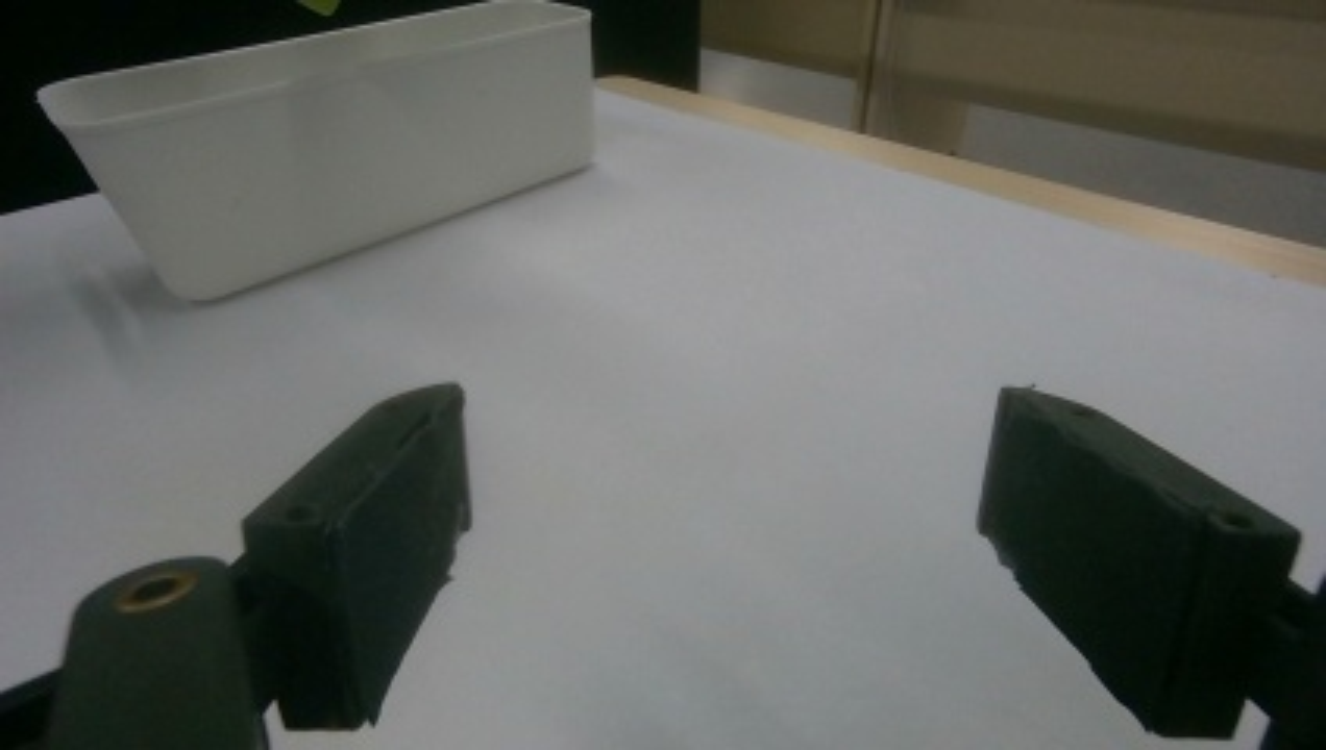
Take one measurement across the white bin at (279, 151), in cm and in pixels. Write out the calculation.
Actual span ≈ 27.1 cm
Edge pixels: (107, 195), (590, 106)
Apparent span = sqrt((590 - 107)^2 + (195 - 106)^2) = 491 px
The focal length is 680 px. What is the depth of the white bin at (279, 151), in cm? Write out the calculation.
Depth = focal length * actual span / apparent span = 680 * 27.1 / 491 = 37.5 cm
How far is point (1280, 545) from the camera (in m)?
0.064
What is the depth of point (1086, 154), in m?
1.545
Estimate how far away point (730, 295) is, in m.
0.351
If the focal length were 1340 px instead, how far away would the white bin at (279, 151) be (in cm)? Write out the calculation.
Depth = focal length * actual span / apparent span = 1340 * 27.1 / 491 = 74.0 cm
